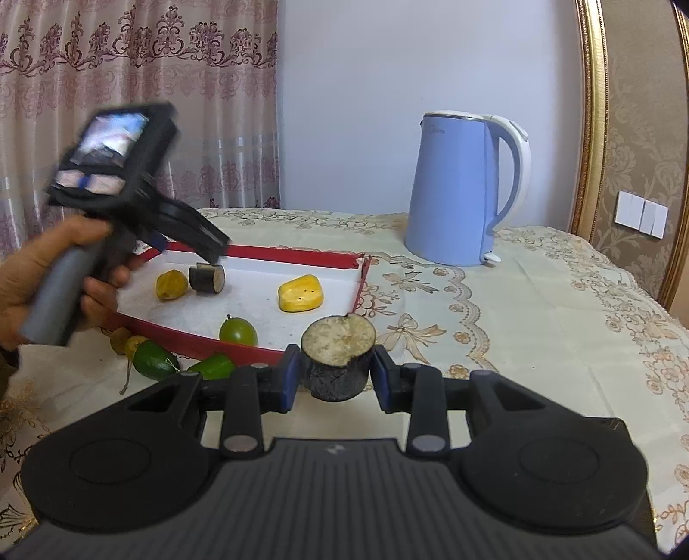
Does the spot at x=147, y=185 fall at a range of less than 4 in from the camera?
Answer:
no
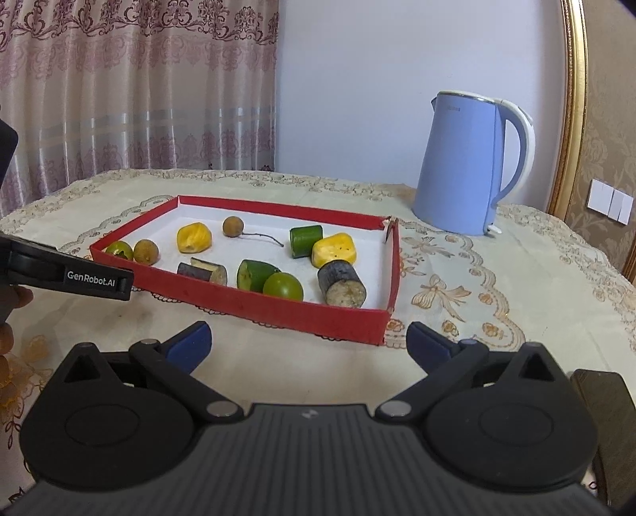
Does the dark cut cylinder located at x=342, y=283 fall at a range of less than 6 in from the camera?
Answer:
no
